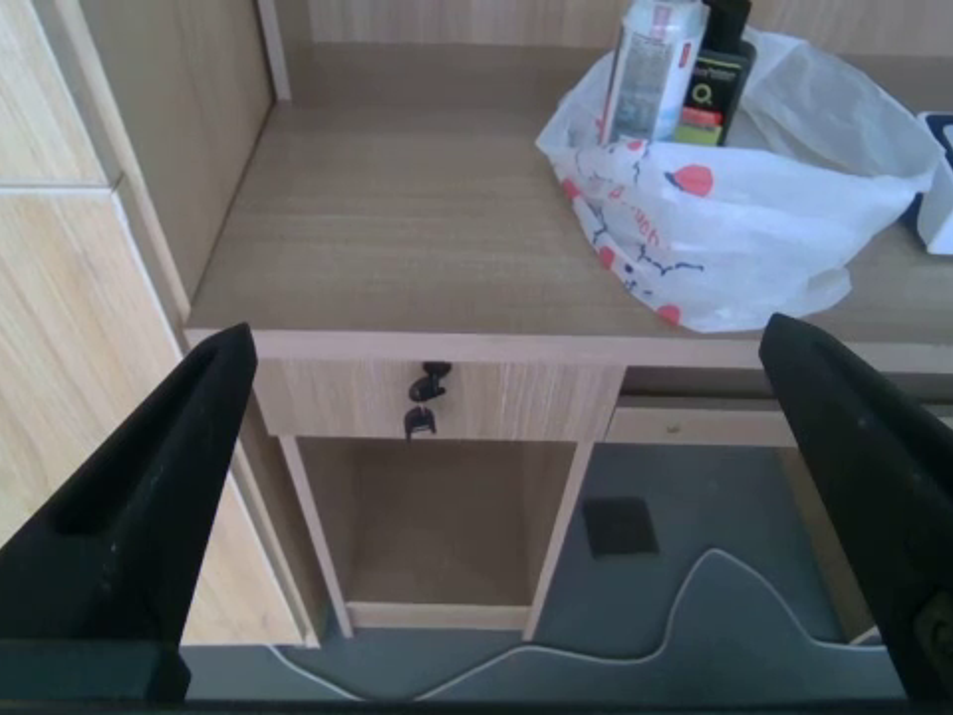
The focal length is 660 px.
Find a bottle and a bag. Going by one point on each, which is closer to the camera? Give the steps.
Bottle: at (636, 90), depth ≈ 46.4 cm
Bag: at (729, 227), depth ≈ 41.3 cm
Depths: 41.3 < 46.4
Closer: bag
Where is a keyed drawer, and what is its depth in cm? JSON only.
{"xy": [328, 398], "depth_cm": 53.3}
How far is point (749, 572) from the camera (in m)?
1.09
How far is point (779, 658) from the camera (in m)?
1.01
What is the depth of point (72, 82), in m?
0.33
